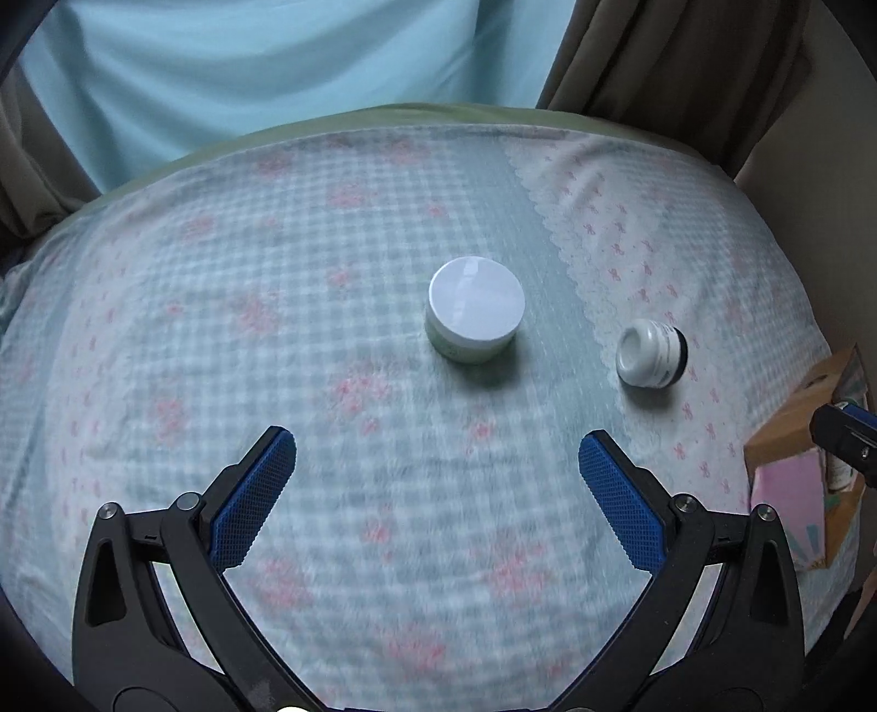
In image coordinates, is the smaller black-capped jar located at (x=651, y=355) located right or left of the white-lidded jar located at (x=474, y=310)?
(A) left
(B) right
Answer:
B
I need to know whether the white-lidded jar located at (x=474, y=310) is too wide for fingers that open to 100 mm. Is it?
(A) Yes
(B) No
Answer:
B
